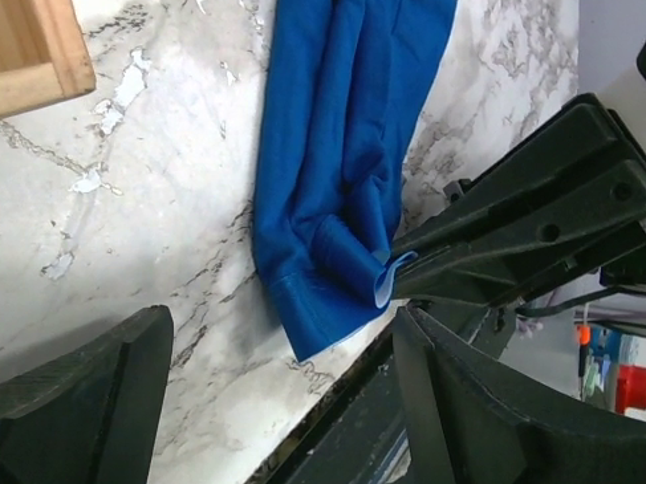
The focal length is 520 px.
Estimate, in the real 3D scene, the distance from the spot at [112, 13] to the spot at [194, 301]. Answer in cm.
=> 9.0
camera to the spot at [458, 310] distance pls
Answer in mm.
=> 388
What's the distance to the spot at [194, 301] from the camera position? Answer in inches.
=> 6.8
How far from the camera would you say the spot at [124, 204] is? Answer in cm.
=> 14.8
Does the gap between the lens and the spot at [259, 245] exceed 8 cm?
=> yes
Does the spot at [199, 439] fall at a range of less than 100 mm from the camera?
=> no
